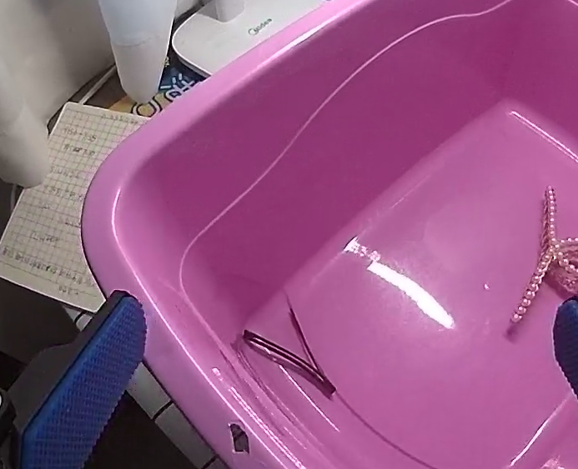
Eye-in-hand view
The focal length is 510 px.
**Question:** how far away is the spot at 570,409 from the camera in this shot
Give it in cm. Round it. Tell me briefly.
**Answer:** Seen from the camera, the spot at 570,409 lies at a depth of 30 centimeters.

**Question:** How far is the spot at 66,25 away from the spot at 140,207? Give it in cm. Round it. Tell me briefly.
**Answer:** The distance of the spot at 66,25 from the spot at 140,207 is about 30 centimeters.

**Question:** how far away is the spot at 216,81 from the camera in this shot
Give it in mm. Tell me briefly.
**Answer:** In camera coordinates, the spot at 216,81 has a depth of 194 millimeters.

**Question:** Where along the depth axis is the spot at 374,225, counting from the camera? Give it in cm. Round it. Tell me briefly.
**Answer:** Measured from the camera, the spot at 374,225 is 37 centimeters away.

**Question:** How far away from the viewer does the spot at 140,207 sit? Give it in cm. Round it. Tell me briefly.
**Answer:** In this image, the depth of the spot at 140,207 is roughly 19 centimeters.

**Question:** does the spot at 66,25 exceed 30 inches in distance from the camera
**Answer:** Nope

